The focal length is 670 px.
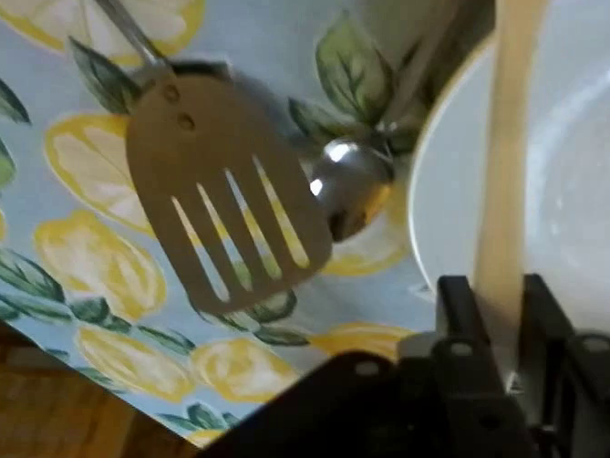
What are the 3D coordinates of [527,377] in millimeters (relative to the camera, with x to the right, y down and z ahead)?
(50, 33, 146)

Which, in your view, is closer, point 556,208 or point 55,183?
point 556,208

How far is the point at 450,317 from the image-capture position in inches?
5.75

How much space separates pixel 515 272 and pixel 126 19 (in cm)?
14.9

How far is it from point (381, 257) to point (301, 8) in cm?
11.9

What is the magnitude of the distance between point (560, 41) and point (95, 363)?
37.3 cm

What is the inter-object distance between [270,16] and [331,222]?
0.075 m

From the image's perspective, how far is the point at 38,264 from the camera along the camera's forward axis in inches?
14.33

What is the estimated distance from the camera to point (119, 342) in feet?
1.353

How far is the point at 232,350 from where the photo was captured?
1.267 ft

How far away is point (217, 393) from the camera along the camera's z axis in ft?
1.441

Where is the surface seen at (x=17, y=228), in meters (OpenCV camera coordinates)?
(-0.138, 0.000, 0.342)

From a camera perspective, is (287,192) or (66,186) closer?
(287,192)

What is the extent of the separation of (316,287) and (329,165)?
96 millimetres

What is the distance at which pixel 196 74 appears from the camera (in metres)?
0.230

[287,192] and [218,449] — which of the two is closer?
[218,449]

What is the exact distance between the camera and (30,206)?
323 millimetres

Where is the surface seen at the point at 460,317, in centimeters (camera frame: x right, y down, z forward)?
(3.3, 1.9, 14.1)

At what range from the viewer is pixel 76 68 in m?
0.246

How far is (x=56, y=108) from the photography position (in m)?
0.265

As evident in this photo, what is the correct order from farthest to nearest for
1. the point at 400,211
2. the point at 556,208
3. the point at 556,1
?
the point at 400,211 → the point at 556,208 → the point at 556,1

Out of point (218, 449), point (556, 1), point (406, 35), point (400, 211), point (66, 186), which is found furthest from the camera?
point (66, 186)

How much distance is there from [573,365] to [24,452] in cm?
116.2
